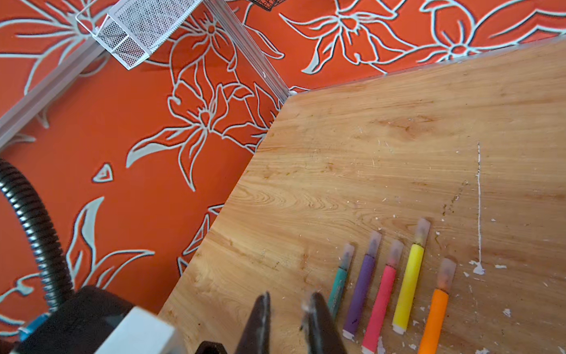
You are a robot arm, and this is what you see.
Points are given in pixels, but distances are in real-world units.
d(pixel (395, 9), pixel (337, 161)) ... 0.30 meters.
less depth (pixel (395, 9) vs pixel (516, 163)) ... Pixel (516, 163).
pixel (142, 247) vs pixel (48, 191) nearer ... Pixel (48, 191).
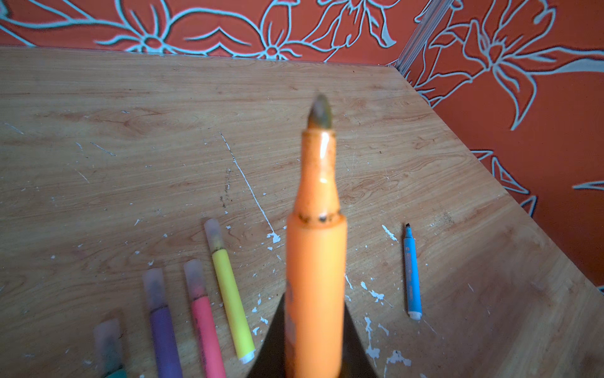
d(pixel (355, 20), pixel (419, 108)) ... 0.27 meters.
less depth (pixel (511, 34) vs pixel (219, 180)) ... Pixel (219, 180).
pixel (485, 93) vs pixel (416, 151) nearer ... Pixel (416, 151).
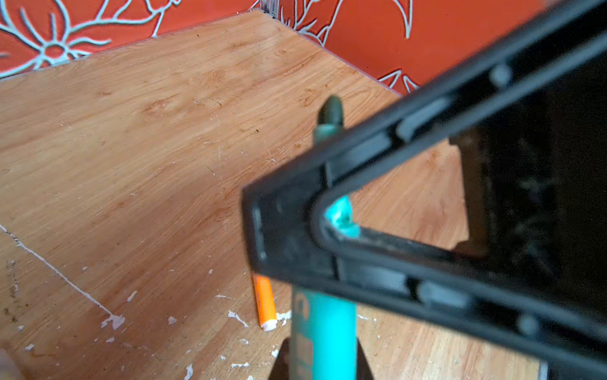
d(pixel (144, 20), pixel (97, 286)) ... 0.46 meters.
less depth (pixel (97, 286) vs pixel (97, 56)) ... Pixel (97, 286).
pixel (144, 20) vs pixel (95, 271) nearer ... Pixel (95, 271).
